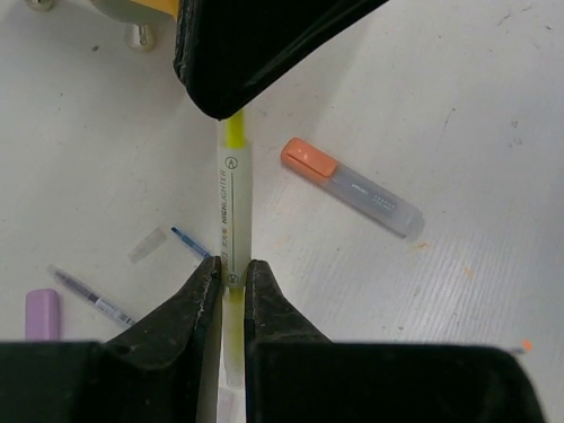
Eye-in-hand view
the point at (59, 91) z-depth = 40.1 cm
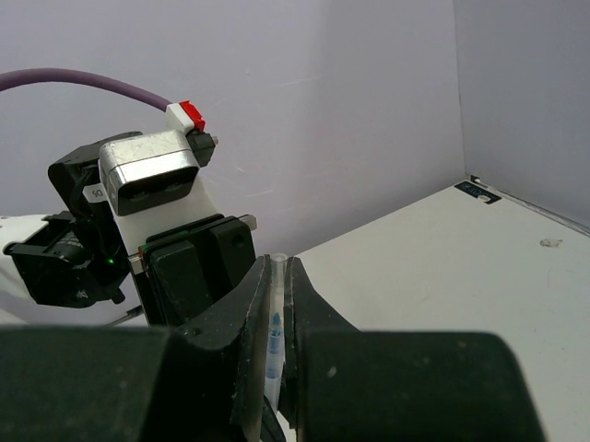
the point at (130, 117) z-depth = 60.4 cm
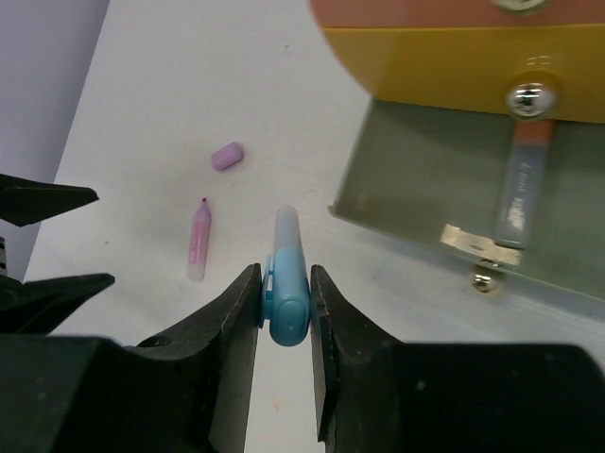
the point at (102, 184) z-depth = 62.9 cm
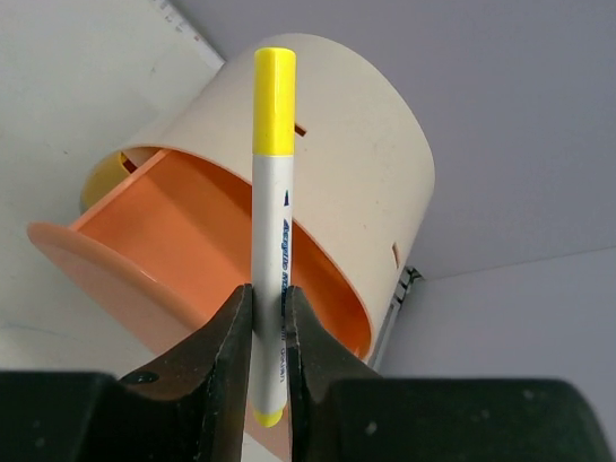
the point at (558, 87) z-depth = 45.1 cm
